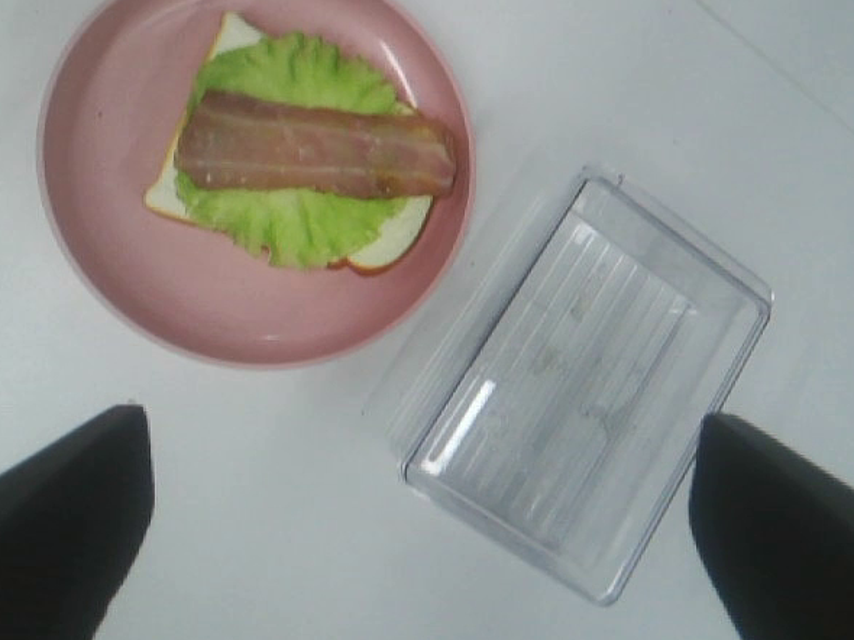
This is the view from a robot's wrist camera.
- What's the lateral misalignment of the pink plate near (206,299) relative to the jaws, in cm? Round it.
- 11 cm to the left.
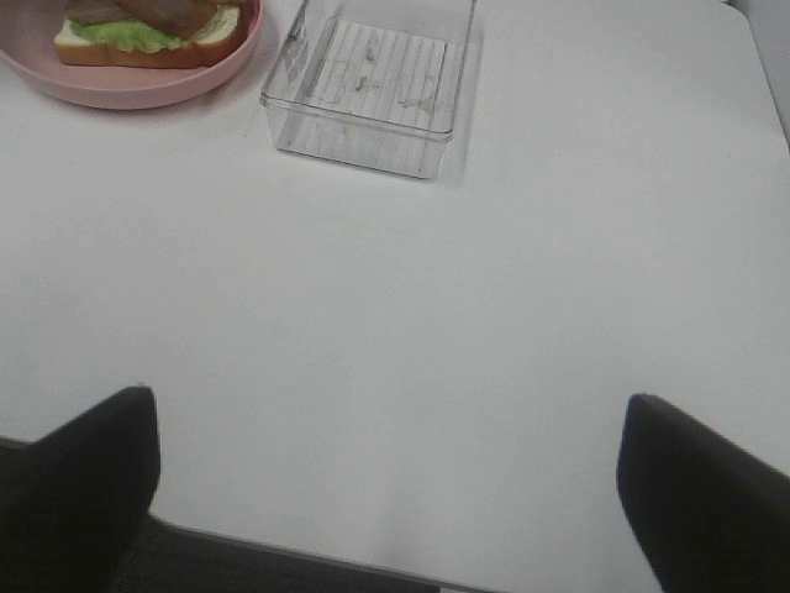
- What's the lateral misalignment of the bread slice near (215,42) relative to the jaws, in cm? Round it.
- 13 cm to the left.
